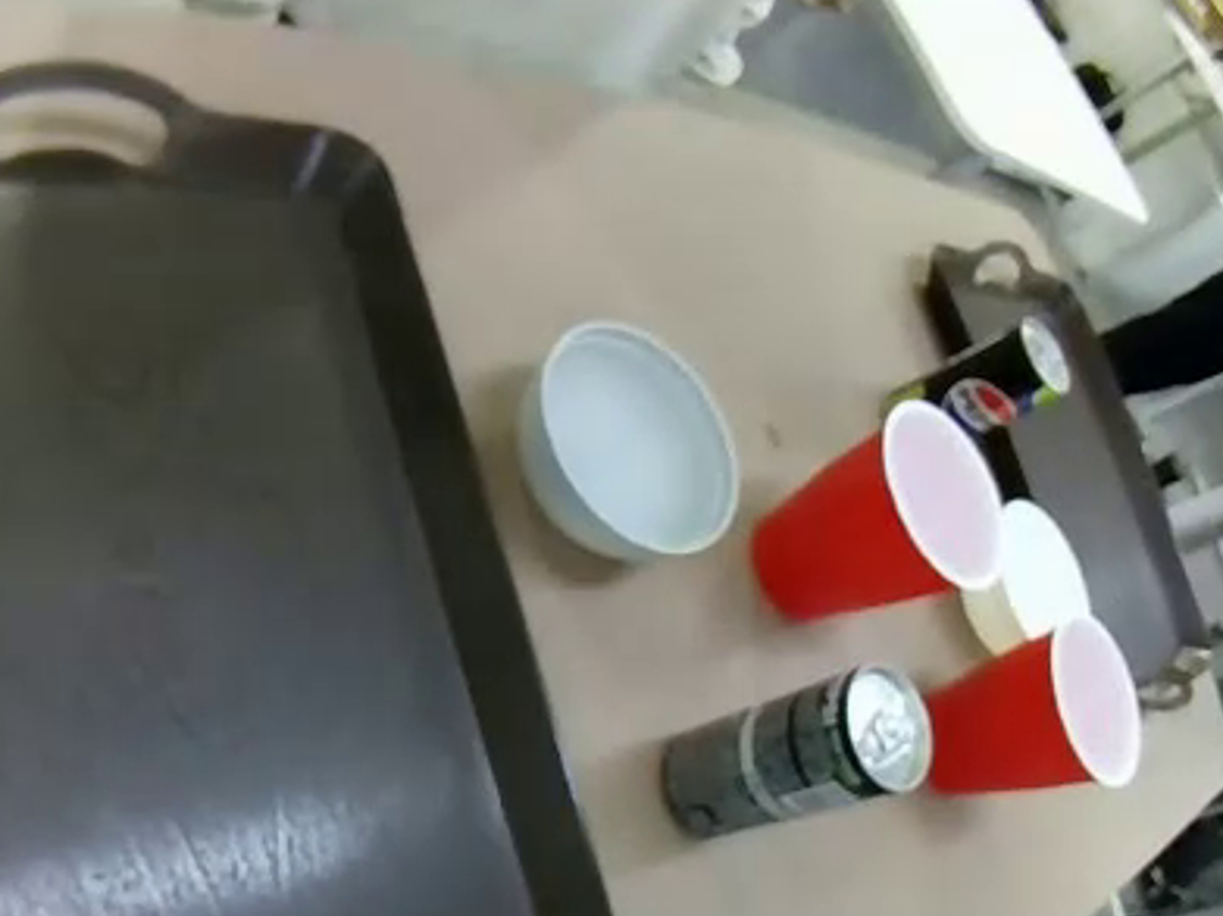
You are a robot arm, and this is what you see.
Which lies at the greater depth: the tray @ column 161, row 761 or the red cup @ column 896, row 520? the red cup
Which object, the white bowl @ column 627, row 448 or the can @ column 833, row 745, has more distance to the camera? the white bowl
How wide should I open the fingers to get around the can @ column 833, row 745? Spell it out. five centimetres
